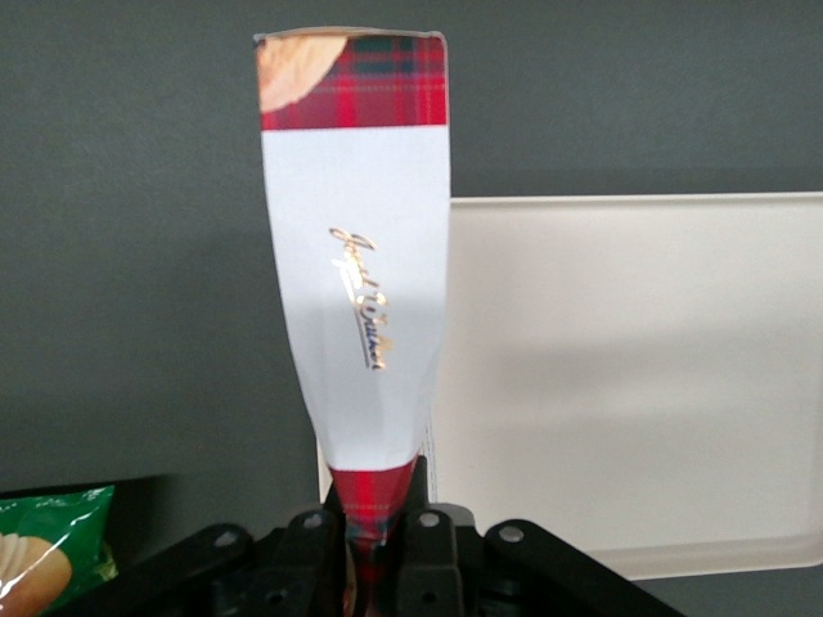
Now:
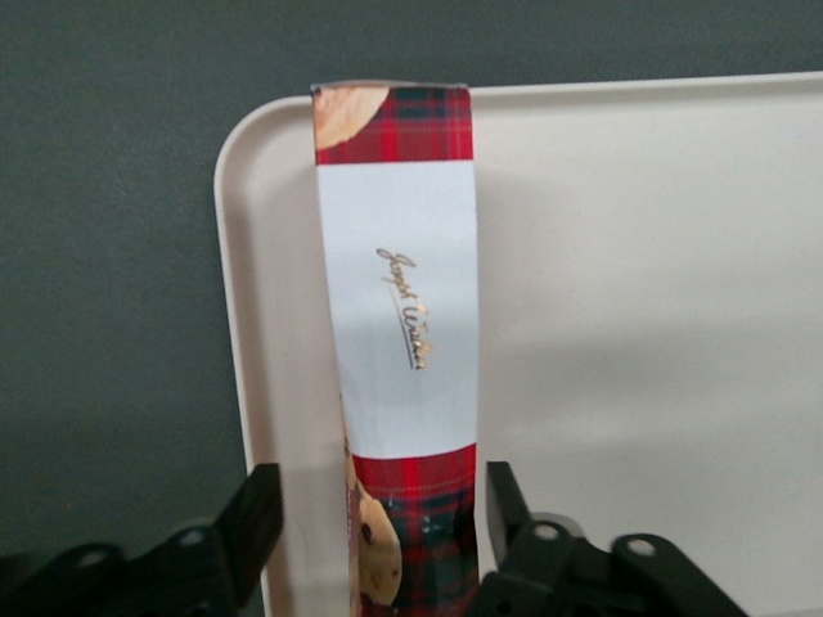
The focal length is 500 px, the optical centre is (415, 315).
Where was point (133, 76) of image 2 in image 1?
[255, 188]
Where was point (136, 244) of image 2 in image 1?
[250, 288]
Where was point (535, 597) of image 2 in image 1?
on the gripper
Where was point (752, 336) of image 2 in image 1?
[631, 362]
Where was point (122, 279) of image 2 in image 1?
[241, 309]
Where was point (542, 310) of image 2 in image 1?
[496, 339]
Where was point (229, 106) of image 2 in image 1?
hidden
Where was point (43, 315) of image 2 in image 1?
[193, 328]
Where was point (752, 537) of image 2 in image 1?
[625, 491]
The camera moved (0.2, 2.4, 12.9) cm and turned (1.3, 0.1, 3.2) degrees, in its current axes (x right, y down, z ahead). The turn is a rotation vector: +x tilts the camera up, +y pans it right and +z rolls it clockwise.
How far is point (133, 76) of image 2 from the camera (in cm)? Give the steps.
In image 1: (255, 188)
Lens distortion: small
With the camera's turn undone = (255, 188) rotated by (-1.3, -0.1, -3.2) degrees = (248, 209)
Parallax in y = 209 − 76 = 133 px
Pixels from centre = 209 − 315 = -106 px
Depth = (focal length × move down − pixels from centre × move ahead) ÷ parallax = (500 × 2.4 − (-106) × 12.9) ÷ 133 = (1200 − (-1367.4)) ÷ 133 = 2567.4 ÷ 133 = 19.3 cm
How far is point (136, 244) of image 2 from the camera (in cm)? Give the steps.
In image 1: (250, 288)
Lens distortion: small
With the camera's turn undone = (250, 288) rotated by (-1.3, -0.1, -3.2) degrees = (248, 309)
Parallax in x = 248 − 136 = 112 px
Pixels from centre = 248 − 415 = -167 px
Depth = (focal length × move right − pixels from centre × move ahead) ÷ parallax = (500 × 0.2 − (-167) × 12.9) ÷ 112 = (100 − (-2154.3)) ÷ 112 = 2254.3 ÷ 112 = 20.1 cm
